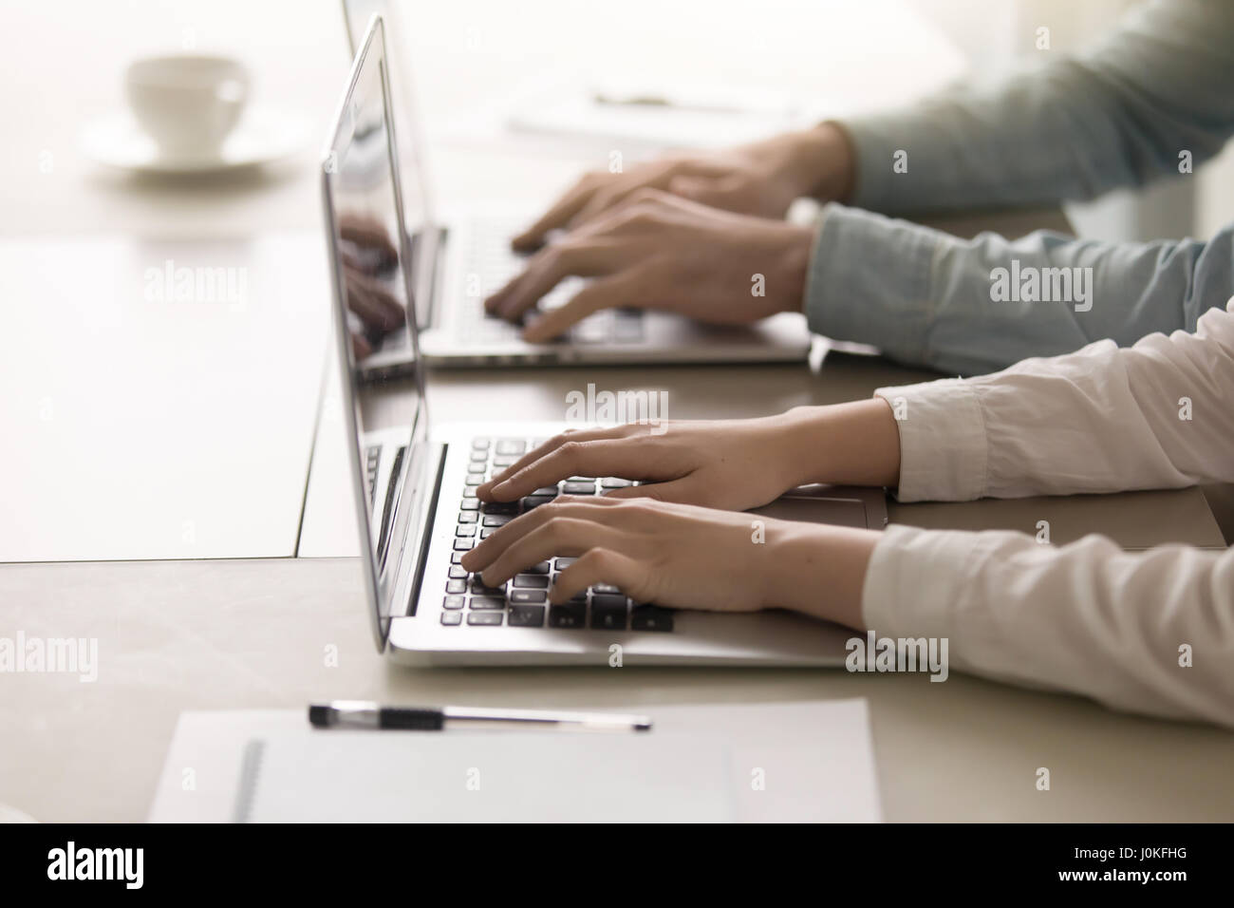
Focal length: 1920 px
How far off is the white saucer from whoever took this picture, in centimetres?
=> That's 135 cm.
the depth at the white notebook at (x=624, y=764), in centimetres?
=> Depth: 76 cm.
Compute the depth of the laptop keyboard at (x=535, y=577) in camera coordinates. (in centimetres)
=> About 85 cm.
